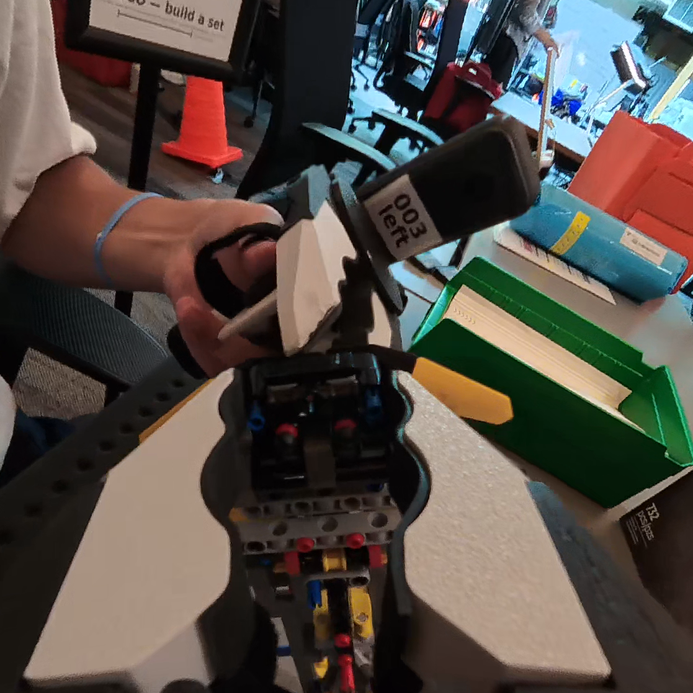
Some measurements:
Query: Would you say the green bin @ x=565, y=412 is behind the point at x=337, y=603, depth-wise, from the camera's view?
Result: Yes.
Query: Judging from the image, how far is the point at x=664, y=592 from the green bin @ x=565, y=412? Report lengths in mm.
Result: 187
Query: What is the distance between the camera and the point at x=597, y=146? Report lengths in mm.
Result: 1550
